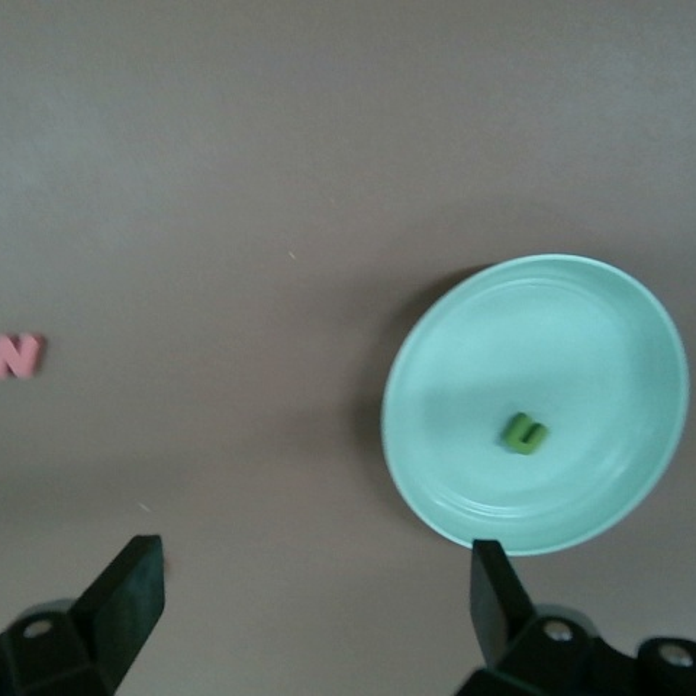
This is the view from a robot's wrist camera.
Depth reading at the round pale mint-green plate seen at column 587, row 311? Use cm. A rough figure will do. Return JSON. -> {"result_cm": 36}
Where does the round pale mint-green plate seen at column 587, row 311 sit laterally compared with the fingertips? Use cm. A rough figure will do. Return JSON. Use signs: + is left. -> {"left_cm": -16}
wrist camera: gripper needs up or down to point at the round pale mint-green plate seen at column 587, row 311? Return JSON. -> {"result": "up"}
